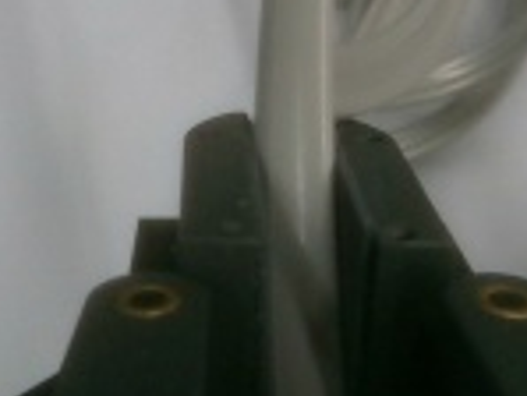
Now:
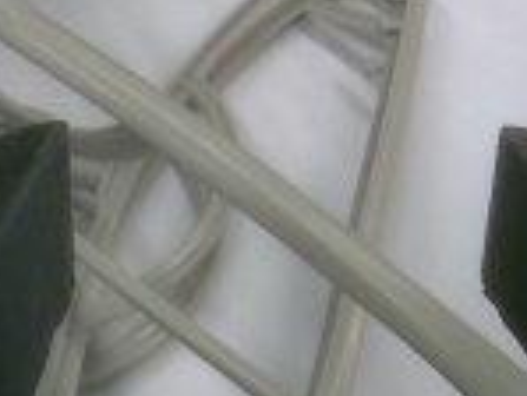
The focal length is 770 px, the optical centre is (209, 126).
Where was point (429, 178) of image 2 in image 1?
out of view
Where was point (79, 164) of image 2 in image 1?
out of view
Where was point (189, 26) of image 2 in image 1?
out of view
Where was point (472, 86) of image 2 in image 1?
out of view
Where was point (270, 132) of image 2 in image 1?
out of view
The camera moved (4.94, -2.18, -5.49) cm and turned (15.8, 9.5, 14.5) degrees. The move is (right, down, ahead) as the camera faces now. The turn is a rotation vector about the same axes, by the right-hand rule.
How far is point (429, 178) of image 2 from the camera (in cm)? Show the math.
In image 1: out of view, so can't triangulate
Depth by eye ~ 32.5 cm
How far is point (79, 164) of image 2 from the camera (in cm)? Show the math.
In image 1: out of view, so can't triangulate
Depth by eye ~ 30.2 cm
